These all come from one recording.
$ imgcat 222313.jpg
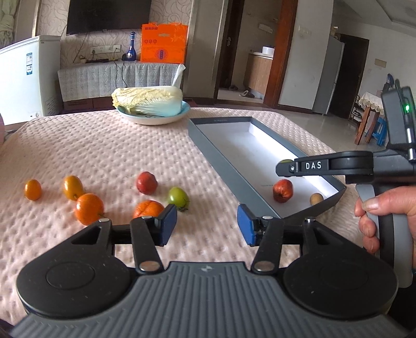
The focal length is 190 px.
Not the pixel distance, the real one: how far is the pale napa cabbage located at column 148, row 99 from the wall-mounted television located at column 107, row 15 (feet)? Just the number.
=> 6.0
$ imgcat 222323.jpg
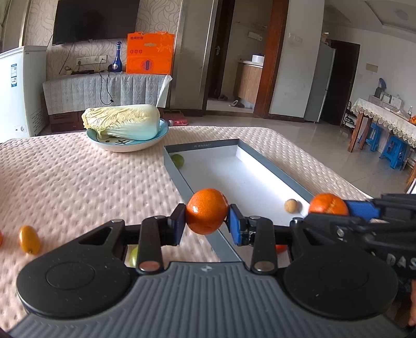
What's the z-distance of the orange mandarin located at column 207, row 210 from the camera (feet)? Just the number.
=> 0.5
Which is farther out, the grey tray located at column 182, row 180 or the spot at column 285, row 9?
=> spot at column 285, row 9
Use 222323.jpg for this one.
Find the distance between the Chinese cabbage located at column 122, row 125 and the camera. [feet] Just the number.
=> 1.3
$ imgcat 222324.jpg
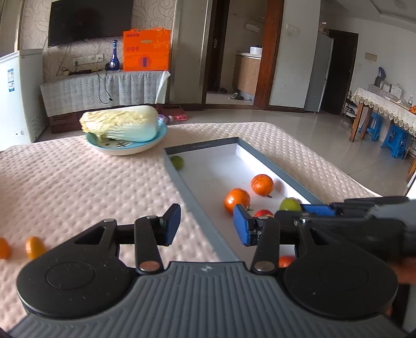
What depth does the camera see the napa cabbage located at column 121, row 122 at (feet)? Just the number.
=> 1.3
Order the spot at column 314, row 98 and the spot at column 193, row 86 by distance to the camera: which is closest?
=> spot at column 193, row 86
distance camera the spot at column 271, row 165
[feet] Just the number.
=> 1.2
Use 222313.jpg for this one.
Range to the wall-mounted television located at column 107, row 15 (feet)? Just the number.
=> 4.5
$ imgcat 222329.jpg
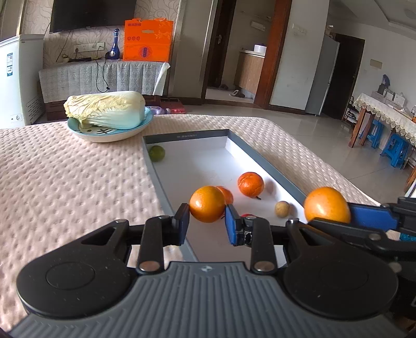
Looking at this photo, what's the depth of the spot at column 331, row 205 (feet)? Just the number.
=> 0.3
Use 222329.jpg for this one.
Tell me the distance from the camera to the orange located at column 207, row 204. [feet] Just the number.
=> 0.5
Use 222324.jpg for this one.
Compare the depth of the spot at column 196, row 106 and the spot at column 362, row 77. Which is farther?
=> spot at column 362, row 77
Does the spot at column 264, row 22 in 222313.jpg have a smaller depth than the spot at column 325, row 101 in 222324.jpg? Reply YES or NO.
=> YES.
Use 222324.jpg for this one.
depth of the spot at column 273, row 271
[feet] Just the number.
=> 0.2
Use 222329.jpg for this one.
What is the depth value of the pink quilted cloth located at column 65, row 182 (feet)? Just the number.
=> 0.8
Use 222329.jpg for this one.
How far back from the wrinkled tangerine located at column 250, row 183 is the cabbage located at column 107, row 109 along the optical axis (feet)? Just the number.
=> 0.3
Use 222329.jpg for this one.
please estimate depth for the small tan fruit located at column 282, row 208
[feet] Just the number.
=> 0.8
